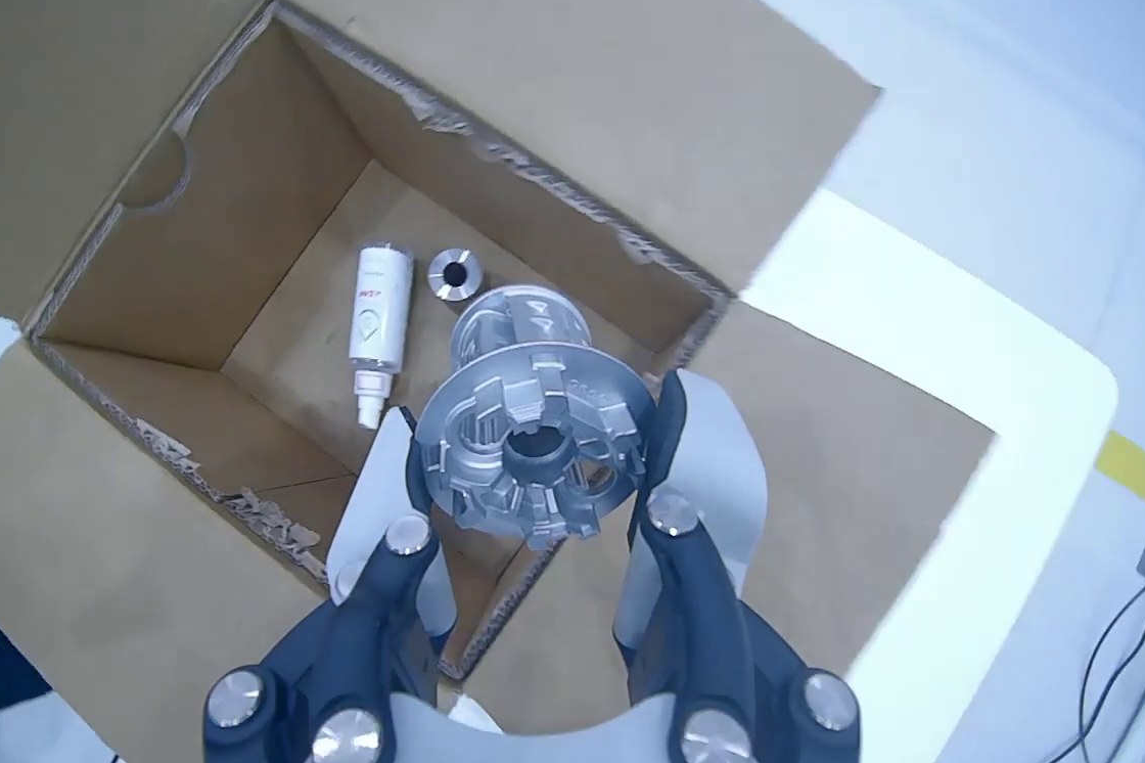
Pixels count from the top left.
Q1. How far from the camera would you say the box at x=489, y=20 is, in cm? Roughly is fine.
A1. Roughly 27 centimetres.

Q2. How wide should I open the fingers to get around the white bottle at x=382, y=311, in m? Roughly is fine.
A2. Roughly 0.04 metres.

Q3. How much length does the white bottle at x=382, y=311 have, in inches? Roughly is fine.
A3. Roughly 5 inches.

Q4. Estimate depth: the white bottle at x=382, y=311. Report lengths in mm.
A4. Roughly 370 millimetres.

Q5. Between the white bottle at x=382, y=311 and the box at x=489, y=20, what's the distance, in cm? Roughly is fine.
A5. Roughly 20 centimetres.

